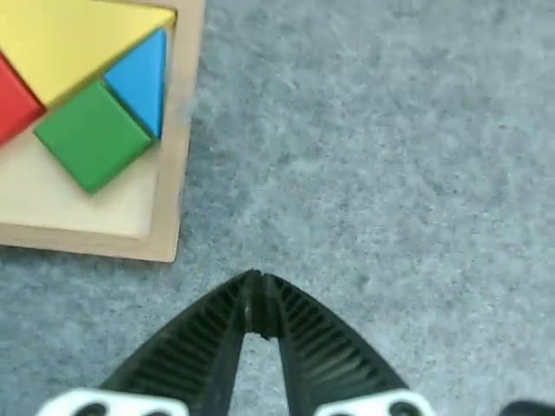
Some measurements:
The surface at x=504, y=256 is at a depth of 0.18 m.
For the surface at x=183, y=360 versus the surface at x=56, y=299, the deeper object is the surface at x=56, y=299.
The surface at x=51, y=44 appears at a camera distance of 0.17 m.
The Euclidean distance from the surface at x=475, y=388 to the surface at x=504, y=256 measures 0.06 m.
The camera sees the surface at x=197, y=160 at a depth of 0.18 m.
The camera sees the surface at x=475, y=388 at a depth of 0.18 m.
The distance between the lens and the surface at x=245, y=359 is 0.17 m.
